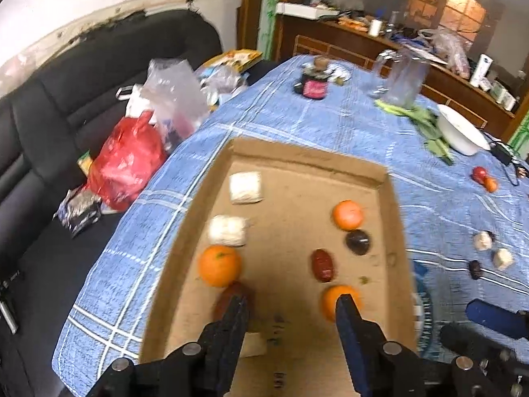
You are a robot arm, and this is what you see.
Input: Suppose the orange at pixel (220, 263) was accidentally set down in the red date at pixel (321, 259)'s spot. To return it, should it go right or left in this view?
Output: left
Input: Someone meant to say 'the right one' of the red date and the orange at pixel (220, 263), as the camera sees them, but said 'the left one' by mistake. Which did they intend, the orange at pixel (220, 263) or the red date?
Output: the red date
